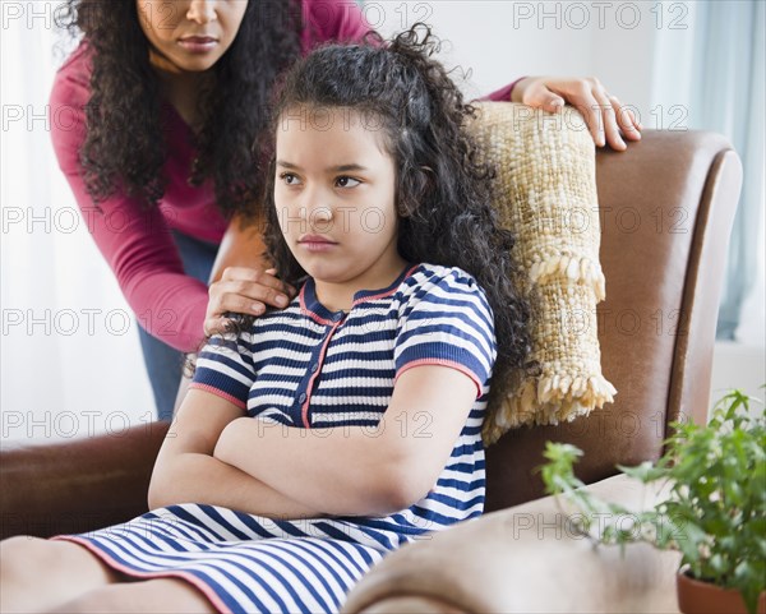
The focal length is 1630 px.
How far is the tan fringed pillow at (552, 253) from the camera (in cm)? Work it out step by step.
Edge pixels: (537, 110), (550, 425)
Real size ≈ 31.8 cm
Size in pixels = √((550 − 537)² + (425 − 110)²) = 315 px
Depth = focal length × real size / size in pixels = 1630 × 31.8 / 315 = 164.6 cm
